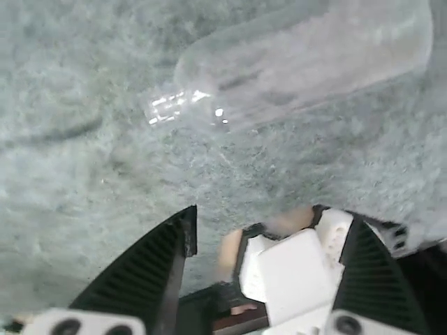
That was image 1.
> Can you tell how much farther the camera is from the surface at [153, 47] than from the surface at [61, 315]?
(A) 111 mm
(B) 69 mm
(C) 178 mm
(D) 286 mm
B
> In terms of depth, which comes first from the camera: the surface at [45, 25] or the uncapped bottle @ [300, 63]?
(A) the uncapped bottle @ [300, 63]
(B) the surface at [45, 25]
B
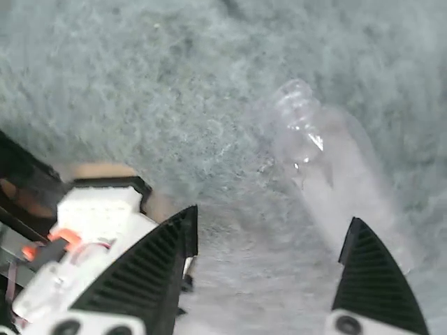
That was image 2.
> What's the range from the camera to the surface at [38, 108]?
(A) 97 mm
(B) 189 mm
B
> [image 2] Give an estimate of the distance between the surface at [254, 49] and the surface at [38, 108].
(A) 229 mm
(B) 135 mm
B
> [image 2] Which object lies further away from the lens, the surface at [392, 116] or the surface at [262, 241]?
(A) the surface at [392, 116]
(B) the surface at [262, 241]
B
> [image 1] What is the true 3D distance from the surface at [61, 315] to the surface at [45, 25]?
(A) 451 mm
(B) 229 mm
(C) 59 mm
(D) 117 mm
D
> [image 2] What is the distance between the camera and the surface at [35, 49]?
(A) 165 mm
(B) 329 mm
A
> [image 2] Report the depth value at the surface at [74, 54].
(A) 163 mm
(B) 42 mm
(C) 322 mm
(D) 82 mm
A
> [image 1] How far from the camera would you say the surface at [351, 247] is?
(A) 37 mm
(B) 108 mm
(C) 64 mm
B
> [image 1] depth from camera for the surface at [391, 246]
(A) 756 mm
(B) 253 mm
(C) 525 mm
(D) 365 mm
B
